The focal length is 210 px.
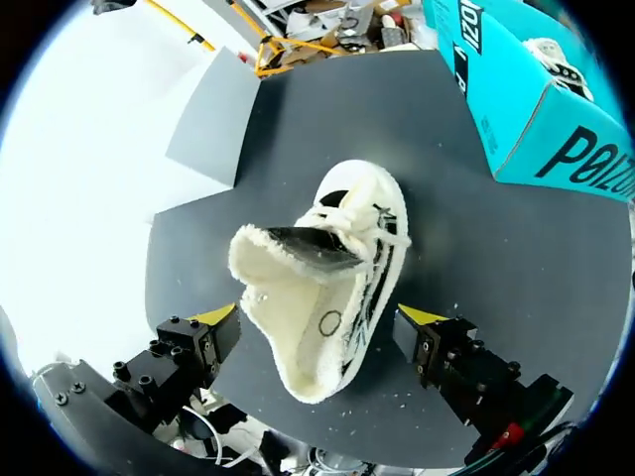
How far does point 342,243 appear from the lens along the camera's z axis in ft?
0.471

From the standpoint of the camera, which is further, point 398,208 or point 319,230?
point 398,208

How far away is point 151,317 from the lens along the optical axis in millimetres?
443

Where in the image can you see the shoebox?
(536, 110)

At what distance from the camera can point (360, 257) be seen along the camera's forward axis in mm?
139

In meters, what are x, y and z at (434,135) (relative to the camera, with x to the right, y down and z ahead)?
(0.142, -0.124, 0.210)

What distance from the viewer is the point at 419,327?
80 mm

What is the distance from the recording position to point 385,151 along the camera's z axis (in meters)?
0.234

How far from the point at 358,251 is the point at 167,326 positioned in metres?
0.121

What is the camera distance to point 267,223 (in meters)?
0.290

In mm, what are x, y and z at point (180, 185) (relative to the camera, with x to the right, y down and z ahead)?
(-250, -90, 311)

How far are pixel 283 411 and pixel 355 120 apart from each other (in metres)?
0.435

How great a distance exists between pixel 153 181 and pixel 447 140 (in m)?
0.460

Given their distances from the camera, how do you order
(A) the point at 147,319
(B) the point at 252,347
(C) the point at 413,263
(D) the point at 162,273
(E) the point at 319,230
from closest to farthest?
(E) the point at 319,230 → (C) the point at 413,263 → (B) the point at 252,347 → (D) the point at 162,273 → (A) the point at 147,319

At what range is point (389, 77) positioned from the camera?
9.75 inches

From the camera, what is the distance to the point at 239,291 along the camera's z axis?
0.957 feet

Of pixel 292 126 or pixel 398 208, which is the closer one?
pixel 398 208

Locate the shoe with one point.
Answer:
(322, 298)

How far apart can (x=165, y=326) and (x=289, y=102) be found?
38.1 centimetres
